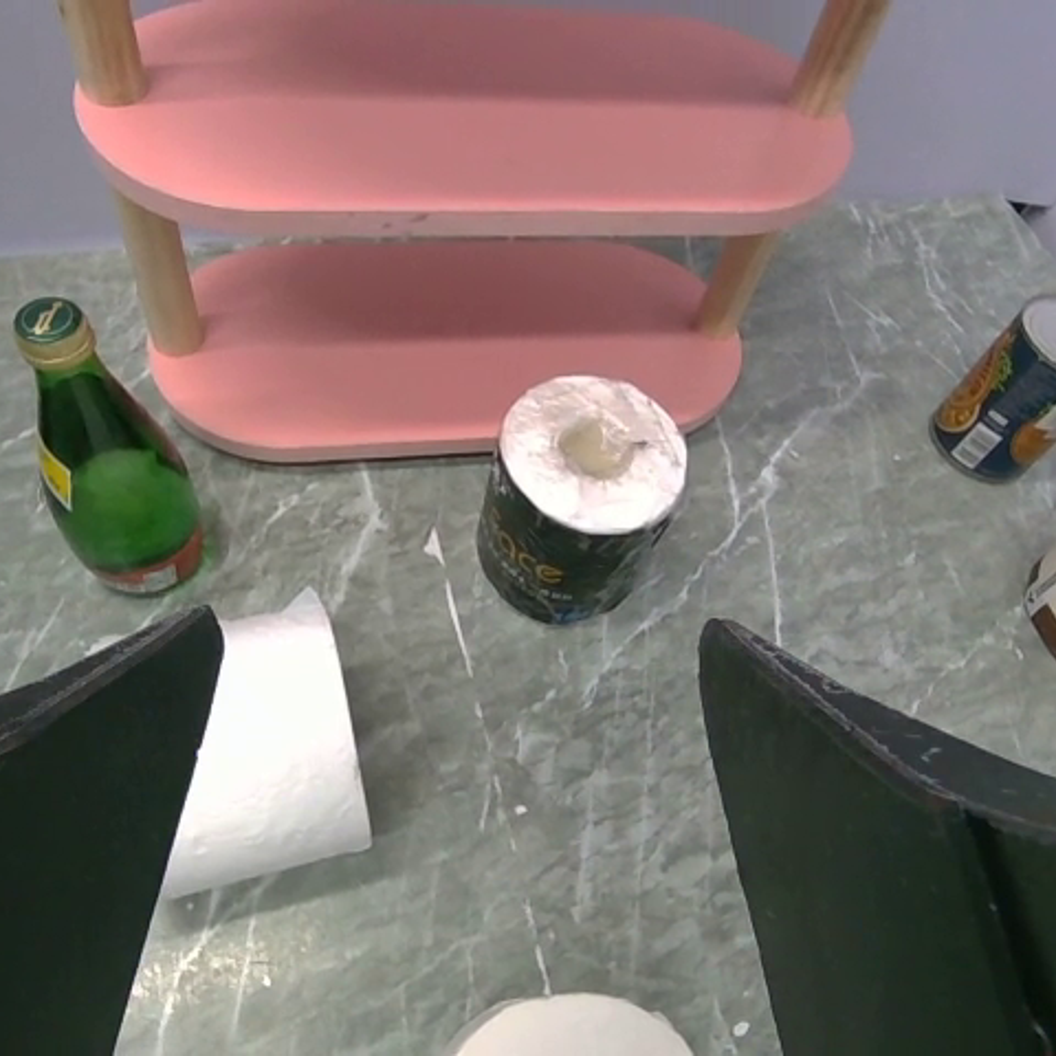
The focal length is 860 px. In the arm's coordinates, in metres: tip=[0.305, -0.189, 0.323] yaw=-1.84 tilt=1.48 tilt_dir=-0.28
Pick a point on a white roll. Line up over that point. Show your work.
White roll: at (276, 801)
Spot straight below the gripper: (383, 940)
Offset right in the picture ≈ -0.049 m
Offset up in the picture ≈ 0.033 m
Picture right, in the arm's axes = (cos(yaw), sin(yaw)) = (cos(-1.84), sin(-1.84)) = (-0.266, -0.964)
Picture up, in the arm's axes = (-sin(yaw), cos(yaw)) = (0.964, -0.266)
Move = offset right × picture right + offset up × picture up = -0.049 × (-0.266, -0.964) + 0.033 × (0.964, -0.266) = (0.045, 0.038) m
New position = tip + move = (0.305, -0.189) + (0.045, 0.038) = (0.350, -0.151) m
Length of the move = √(0.045² + 0.038²) = 0.059 m
Lined up before moving (within 0.02 m)? 0.059 ≥ 0.02, so no
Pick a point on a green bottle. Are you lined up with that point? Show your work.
Green bottle: at (119, 489)
Spot straight below the gripper: (383, 940)
Offset right in the picture ≈ -0.140 m
Offset up in the picture ≈ 0.172 m
Picture right, in the arm's axes = (cos(yaw), sin(yaw)) = (cos(-1.84), sin(-1.84)) = (-0.266, -0.964)
Picture up, in the arm's axes = (-sin(yaw), cos(yaw)) = (0.964, -0.266)
Move = offset right × picture right + offset up × picture up = -0.140 × (-0.266, -0.964) + 0.172 × (0.964, -0.266) = (0.203, 0.089) m
New position = tip + move = (0.305, -0.189) + (0.203, 0.089) = (0.508, -0.100) m
Length of the move = √(0.203² + 0.089²) = 0.222 m
Lined up (within 0.02 m)? 0.222 ≥ 0.02, so no
